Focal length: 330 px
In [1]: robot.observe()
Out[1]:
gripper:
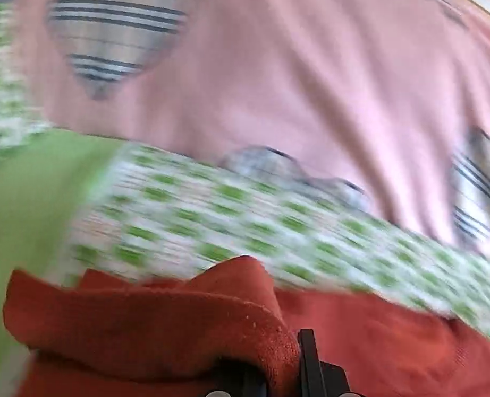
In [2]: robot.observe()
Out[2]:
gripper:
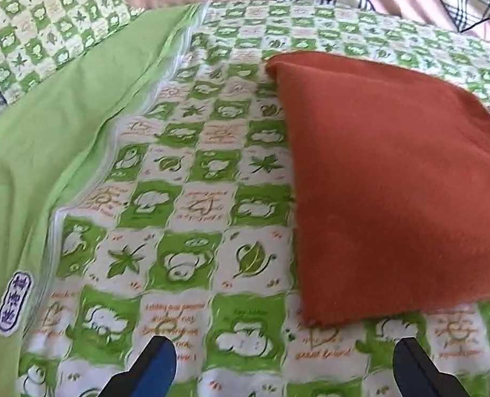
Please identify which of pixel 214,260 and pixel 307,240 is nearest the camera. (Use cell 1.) Weighing pixel 214,260 against pixel 307,240 for camera distance, the nearer is pixel 214,260.
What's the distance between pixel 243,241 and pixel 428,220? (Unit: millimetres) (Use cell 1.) The distance separating pixel 243,241 and pixel 428,220 is roughly 300 mm.
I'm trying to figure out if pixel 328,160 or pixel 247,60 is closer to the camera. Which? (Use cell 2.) Of pixel 247,60 and pixel 328,160, the one nearer the lens is pixel 328,160.
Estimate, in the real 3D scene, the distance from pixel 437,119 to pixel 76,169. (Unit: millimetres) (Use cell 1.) From pixel 437,119 to pixel 76,169 it is 466 mm.
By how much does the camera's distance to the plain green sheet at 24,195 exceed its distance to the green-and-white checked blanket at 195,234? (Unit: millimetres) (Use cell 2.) The range offset of the plain green sheet at 24,195 beyond the green-and-white checked blanket at 195,234 is 48 mm.
